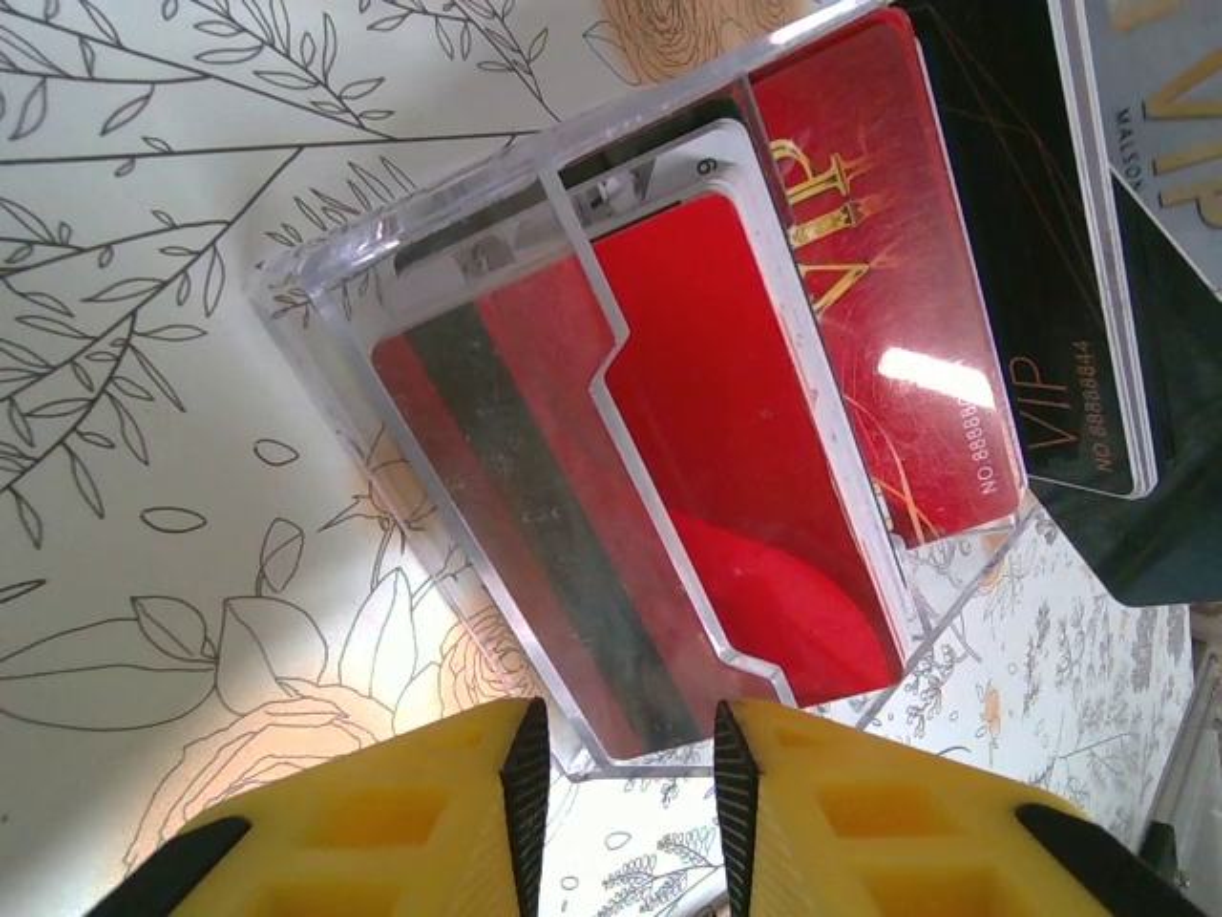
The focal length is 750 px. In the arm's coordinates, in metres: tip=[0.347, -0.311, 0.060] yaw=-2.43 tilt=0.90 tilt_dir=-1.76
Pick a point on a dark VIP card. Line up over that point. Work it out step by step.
Dark VIP card: pixel (990, 52)
Going straight down, the gripper lands at: (452, 677)
Offset right in the picture ≈ 0.039 m
Offset up in the picture ≈ 0.090 m
Picture right, in the arm's axes = (cos(yaw), sin(yaw)) = (cos(-2.43), sin(-2.43)) = (-0.757, -0.653)
Picture up, in the arm's axes = (-sin(yaw), cos(yaw)) = (0.653, -0.757)
Move = offset right × picture right + offset up × picture up = 0.039 × (-0.757, -0.653) + 0.090 × (0.653, -0.757) = (0.029, -0.094) m
Target = tip + move = (0.347, -0.311) + (0.029, -0.094) = (0.376, -0.405) m
Length of the move = √(0.029² + (-0.094)²) = 0.098 m
Lined up before the move (within 0.02 m)? 0.098 ≥ 0.02, so no
